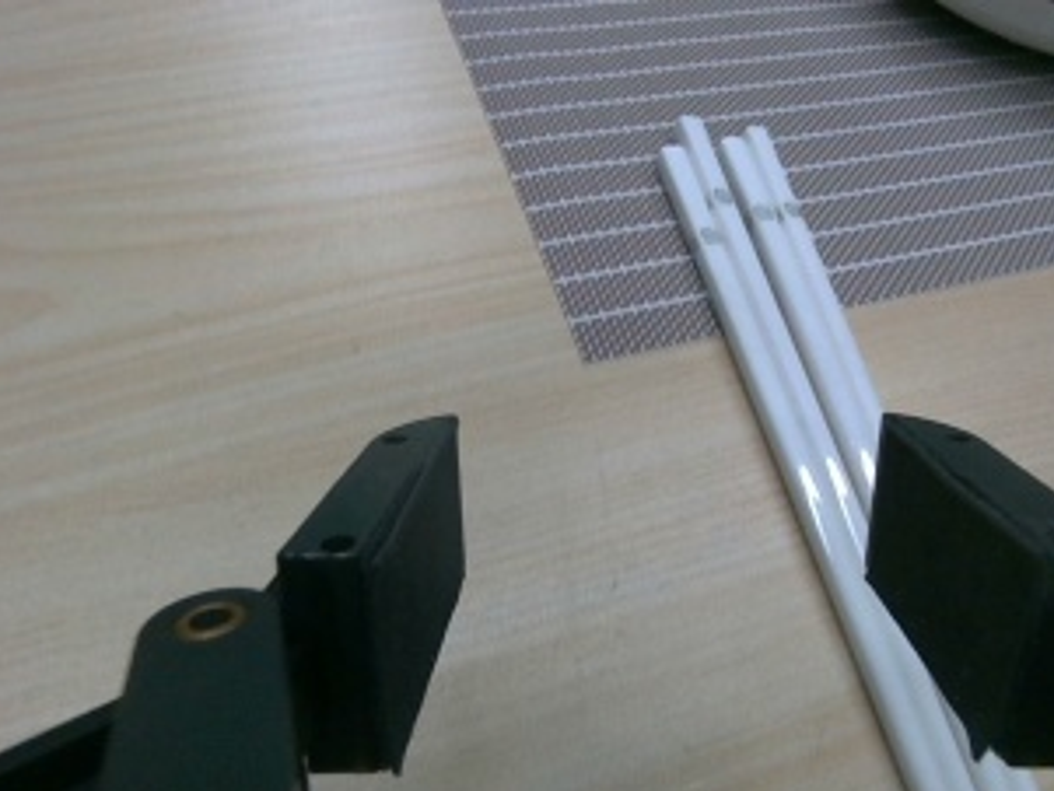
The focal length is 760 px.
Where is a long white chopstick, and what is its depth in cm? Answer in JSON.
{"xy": [915, 722], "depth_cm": 13.7}
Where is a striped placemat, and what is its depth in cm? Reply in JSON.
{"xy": [992, 162], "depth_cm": 23.2}
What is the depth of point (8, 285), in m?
0.17
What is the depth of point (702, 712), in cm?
13.7
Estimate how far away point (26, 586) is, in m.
0.13
